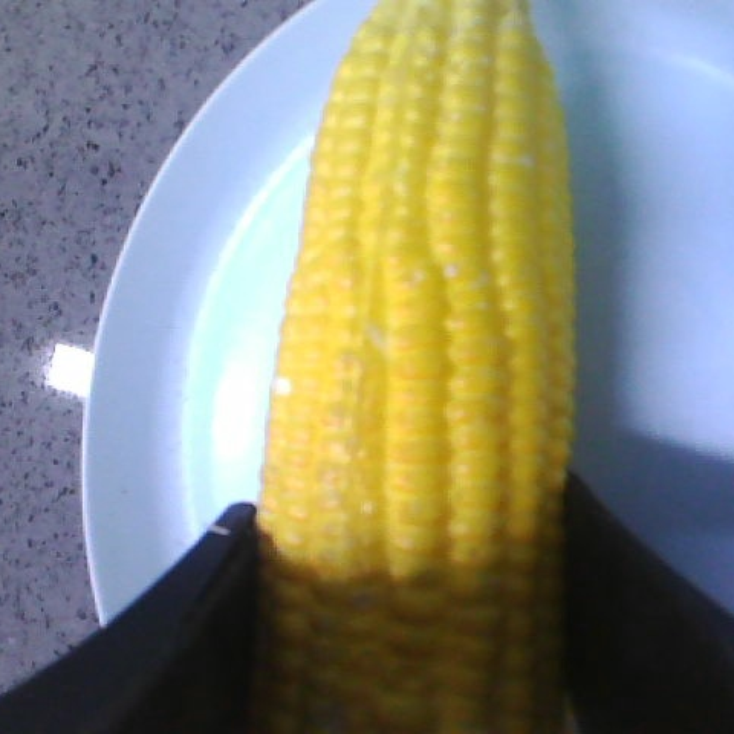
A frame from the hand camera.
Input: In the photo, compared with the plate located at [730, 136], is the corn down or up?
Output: down
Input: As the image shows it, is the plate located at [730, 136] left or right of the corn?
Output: right
